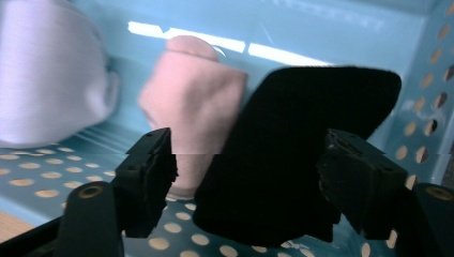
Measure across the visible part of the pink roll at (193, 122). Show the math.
Physical size ≈ 5.7 cm
Edges: (140, 95), (225, 138)
Apparent size = √((225 − 140)² + (138 − 95)²) = 95 px
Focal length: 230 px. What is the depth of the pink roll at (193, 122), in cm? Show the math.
Depth = focal length × physical size / apparent size = 230 × 5.7 / 95 = 13.8 cm
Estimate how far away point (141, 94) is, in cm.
13.8
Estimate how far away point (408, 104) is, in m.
0.146
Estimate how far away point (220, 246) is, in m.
0.110
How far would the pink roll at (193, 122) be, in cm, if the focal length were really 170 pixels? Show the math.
Depth = focal length × physical size / apparent size = 170 × 5.7 / 95 = 10.2 cm
